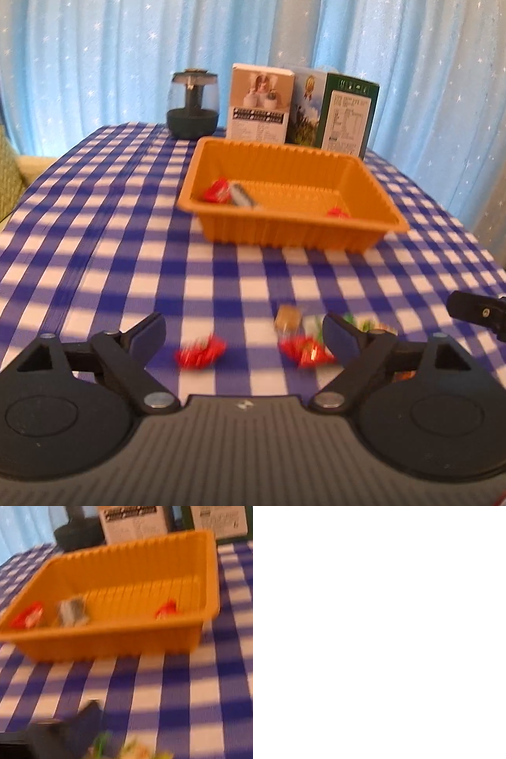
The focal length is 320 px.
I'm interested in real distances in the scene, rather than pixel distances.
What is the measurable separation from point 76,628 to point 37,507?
0.921m

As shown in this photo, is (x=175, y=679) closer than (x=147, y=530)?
Yes

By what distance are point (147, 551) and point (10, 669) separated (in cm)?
25.8

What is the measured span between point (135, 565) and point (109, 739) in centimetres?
28.4

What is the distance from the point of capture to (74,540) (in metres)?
0.707

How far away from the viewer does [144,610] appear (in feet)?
1.427

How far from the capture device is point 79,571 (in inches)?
20.00

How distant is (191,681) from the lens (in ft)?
1.007

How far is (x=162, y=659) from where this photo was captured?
34.5cm

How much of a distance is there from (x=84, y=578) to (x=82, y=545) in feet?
0.774

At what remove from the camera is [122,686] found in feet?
1.081

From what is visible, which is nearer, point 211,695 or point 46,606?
point 211,695

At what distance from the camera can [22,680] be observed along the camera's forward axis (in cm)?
38.6

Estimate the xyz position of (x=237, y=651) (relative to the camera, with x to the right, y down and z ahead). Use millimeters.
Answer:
(116, 20, 322)

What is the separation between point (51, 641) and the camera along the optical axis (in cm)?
35.8

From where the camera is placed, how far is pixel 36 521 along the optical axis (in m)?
1.123

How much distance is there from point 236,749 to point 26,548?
3.786 feet

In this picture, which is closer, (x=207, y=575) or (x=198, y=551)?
(x=207, y=575)

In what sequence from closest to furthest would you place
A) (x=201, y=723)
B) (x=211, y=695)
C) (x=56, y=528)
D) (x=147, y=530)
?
(x=201, y=723), (x=211, y=695), (x=147, y=530), (x=56, y=528)

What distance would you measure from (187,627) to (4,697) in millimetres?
233

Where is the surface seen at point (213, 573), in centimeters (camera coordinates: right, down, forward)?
(9.3, -6.5, 33.5)

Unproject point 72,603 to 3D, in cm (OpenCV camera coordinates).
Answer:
(-7.9, -4.1, 45.9)

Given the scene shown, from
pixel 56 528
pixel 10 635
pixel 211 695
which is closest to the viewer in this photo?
pixel 211 695
